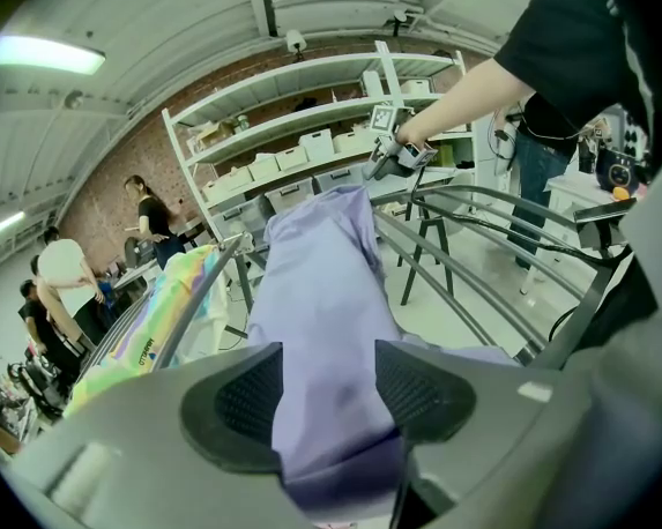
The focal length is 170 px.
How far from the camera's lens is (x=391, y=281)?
1407 mm

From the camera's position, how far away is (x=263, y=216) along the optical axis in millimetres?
1490

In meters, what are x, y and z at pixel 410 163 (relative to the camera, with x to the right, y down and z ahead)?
(0.177, -0.223, 0.332)

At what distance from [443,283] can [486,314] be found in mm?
400

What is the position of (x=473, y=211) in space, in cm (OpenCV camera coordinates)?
(193.9, -70.2, 192.8)

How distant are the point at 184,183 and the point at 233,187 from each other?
43.23 inches

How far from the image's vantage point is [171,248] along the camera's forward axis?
1255 millimetres

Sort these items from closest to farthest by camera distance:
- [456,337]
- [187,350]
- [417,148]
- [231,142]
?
[187,350]
[417,148]
[456,337]
[231,142]

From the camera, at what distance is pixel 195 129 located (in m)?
1.00

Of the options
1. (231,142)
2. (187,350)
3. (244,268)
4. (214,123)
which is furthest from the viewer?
(214,123)

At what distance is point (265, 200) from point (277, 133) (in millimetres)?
727

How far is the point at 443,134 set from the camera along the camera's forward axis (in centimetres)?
135.9

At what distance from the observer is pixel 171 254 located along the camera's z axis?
1.25 meters

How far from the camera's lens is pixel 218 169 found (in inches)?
65.24

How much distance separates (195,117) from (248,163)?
762mm

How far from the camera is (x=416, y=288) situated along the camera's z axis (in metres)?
1.26

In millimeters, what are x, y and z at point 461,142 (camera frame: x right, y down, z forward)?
(1621, -1495, 1571)

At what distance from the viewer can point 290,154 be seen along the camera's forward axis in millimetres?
1235

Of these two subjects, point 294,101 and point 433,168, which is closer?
point 294,101

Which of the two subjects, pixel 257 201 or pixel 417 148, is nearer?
pixel 417 148

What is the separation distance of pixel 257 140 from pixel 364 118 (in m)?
1.24

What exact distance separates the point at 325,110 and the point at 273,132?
0.53 m

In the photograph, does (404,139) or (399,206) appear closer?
(404,139)
